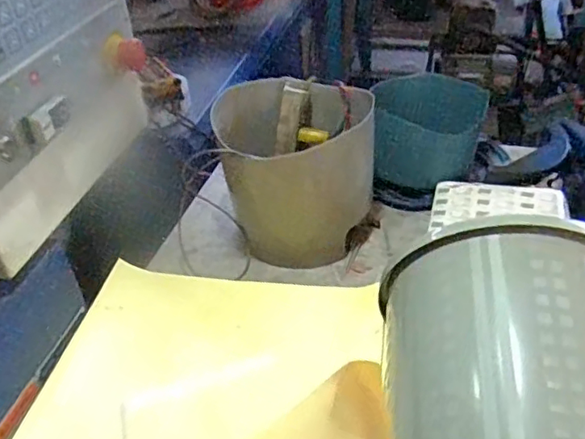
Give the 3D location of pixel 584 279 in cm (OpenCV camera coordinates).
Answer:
(22.4, 4.6, 44.4)

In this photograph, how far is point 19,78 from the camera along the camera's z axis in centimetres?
59.0

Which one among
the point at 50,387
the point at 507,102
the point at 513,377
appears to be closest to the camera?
the point at 513,377

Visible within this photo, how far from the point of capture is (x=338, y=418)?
27.8 cm

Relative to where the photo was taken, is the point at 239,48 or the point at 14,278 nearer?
the point at 14,278

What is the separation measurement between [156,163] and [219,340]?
418 millimetres

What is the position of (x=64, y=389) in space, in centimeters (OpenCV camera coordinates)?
(-26.7, 19.9, 68.5)

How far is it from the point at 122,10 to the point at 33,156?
0.256m

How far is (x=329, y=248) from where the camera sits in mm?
833

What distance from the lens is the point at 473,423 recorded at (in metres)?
0.395

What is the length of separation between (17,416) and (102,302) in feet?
0.568

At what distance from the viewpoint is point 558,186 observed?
885 millimetres

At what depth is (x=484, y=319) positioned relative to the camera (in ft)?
1.430

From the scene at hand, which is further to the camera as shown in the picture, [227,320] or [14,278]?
[227,320]

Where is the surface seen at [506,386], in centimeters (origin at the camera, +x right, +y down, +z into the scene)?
(14.7, 11.5, 39.8)

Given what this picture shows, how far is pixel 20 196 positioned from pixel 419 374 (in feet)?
1.446

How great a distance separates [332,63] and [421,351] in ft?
5.800

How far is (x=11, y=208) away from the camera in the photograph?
23.72 inches

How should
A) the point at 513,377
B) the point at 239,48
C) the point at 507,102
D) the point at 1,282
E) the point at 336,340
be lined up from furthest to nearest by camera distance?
the point at 507,102 → the point at 239,48 → the point at 336,340 → the point at 1,282 → the point at 513,377

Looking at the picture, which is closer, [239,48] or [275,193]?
[275,193]

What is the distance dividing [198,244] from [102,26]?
33.7cm

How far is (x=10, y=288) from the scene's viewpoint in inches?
24.42

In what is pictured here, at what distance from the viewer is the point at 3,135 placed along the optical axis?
56.5cm
